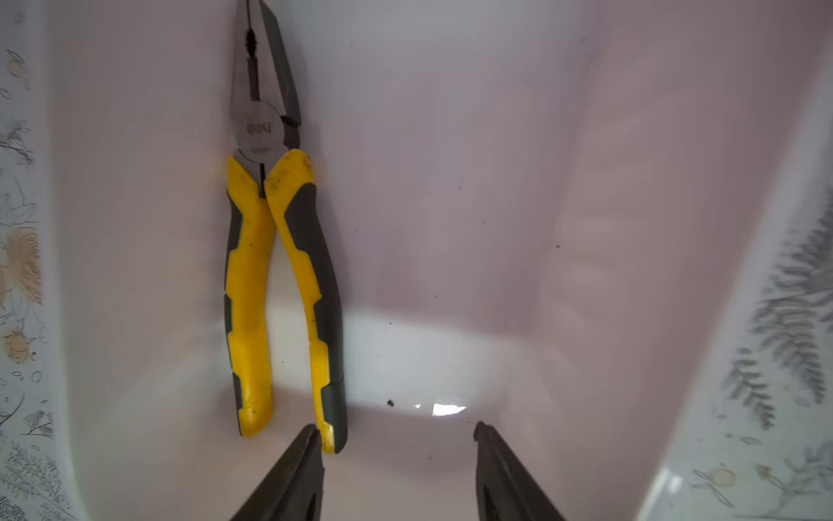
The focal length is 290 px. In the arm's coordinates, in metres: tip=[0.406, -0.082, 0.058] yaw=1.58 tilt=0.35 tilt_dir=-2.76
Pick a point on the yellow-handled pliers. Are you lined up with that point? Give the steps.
Yellow-handled pliers: pixel (273, 201)
Going straight down, the gripper lands at: (418, 373)
Error right in the image ≈ -0.053 m
Error up in the image ≈ 0.072 m
Image right, in the arm's axes = (cos(yaw), sin(yaw)) = (cos(1.58), sin(1.58)) = (-0.009, 1.000)
Image up, in the arm's axes = (-sin(yaw), cos(yaw)) = (-1.000, -0.009)
Move = error right * image right + error up * image up = -0.053 * (-0.009, 1.000) + 0.072 * (-1.000, -0.009) = (-0.072, -0.054) m
New position = tip + move = (0.406, -0.082) + (-0.072, -0.054) = (0.334, -0.136) m
Distance to move = sqrt((-0.072)^2 + (-0.054)^2) = 0.090 m
Lined up (within 0.02 m)? 0.090 >= 0.02, so no
